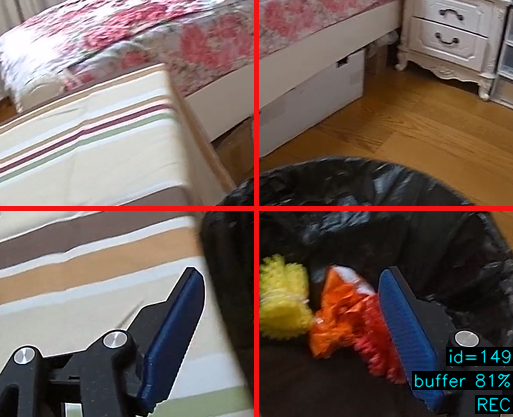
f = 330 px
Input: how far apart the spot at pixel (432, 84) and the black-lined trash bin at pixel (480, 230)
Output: 61.0 inches
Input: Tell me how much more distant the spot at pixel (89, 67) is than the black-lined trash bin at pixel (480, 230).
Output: 12.4 inches
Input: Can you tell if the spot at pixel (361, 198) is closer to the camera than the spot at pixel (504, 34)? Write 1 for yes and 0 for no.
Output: 1
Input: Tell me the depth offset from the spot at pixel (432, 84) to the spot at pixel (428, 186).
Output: -46.0 inches
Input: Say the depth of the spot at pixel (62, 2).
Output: 80.3 inches
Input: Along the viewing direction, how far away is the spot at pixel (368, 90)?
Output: 57.4 inches
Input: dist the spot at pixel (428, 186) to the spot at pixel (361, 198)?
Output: 2.7 inches
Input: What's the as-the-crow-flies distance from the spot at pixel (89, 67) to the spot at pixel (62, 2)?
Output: 95.9 inches
